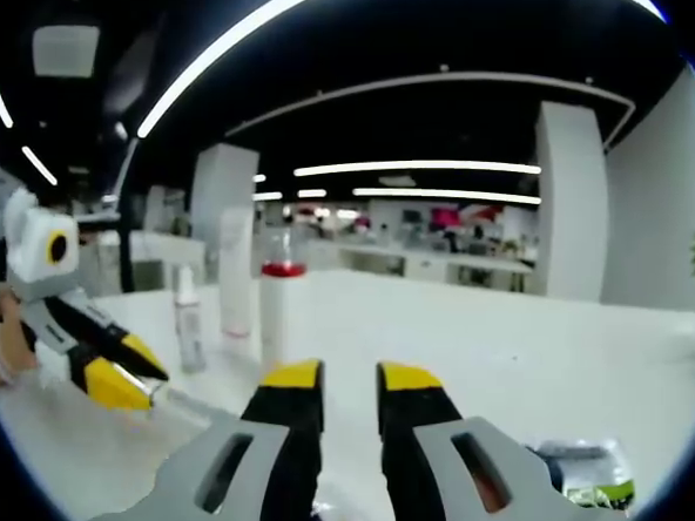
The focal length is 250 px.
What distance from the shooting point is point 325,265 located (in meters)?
2.832

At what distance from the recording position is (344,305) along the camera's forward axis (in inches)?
23.72

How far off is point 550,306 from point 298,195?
480.7 cm

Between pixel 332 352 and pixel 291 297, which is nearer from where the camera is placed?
pixel 291 297

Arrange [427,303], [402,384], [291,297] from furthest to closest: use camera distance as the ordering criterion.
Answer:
1. [427,303]
2. [291,297]
3. [402,384]

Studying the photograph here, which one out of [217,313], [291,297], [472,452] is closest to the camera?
[472,452]

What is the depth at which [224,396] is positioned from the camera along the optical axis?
0.212 meters

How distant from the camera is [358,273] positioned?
107.3cm

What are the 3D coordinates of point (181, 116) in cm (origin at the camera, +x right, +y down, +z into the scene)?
(-276.7, -234.3, 292.0)

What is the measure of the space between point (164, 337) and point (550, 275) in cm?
270.3

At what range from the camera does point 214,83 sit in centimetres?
230.4

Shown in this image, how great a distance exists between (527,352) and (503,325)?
15.4 centimetres

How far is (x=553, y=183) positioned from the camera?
5.711ft

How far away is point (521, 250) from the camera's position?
3852 mm

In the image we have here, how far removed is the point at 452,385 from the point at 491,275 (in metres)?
3.876

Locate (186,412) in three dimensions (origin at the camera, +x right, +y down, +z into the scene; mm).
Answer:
(-155, 147, 168)

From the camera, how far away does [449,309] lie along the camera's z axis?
61.3cm

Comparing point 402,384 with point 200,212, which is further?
point 200,212

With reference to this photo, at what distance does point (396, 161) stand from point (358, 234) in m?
1.607

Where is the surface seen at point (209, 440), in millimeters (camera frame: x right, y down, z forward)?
(-41, 53, 51)

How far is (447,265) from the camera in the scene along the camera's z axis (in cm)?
213.0

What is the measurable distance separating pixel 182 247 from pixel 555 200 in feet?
11.119

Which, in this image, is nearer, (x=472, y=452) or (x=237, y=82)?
(x=472, y=452)
